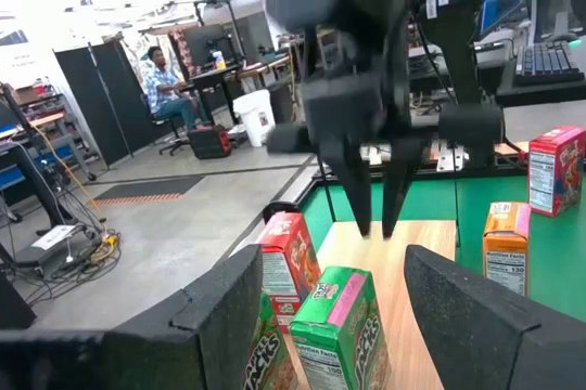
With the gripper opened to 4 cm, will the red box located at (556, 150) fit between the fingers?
No
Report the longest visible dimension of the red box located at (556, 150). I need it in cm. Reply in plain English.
From one end to the other, the red box located at (556, 150) is roughly 13.2 cm.
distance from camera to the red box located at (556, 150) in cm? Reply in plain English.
The distance from the camera to the red box located at (556, 150) is 50.1 cm.
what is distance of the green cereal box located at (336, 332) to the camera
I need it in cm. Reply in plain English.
The image puts the green cereal box located at (336, 332) at a depth of 23.2 cm.
